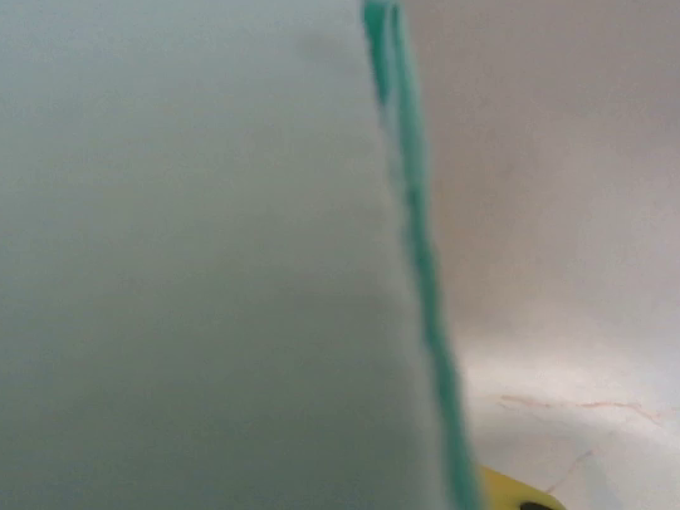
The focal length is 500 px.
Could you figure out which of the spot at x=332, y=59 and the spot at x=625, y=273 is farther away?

The spot at x=625, y=273.

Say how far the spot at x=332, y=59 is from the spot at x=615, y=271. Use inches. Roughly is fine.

About 3 inches.

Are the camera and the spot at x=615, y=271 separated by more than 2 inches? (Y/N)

Y.

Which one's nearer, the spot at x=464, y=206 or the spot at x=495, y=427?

The spot at x=464, y=206.

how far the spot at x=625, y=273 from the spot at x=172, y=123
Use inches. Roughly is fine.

About 3 inches.

